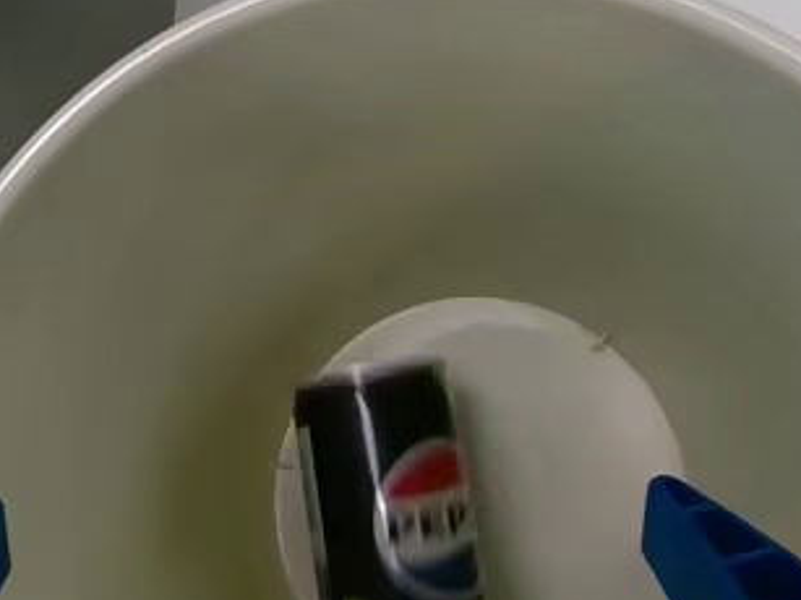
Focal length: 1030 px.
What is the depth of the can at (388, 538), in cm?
33.7
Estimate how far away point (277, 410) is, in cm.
38.1
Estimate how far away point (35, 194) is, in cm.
20.3
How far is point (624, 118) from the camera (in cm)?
22.1
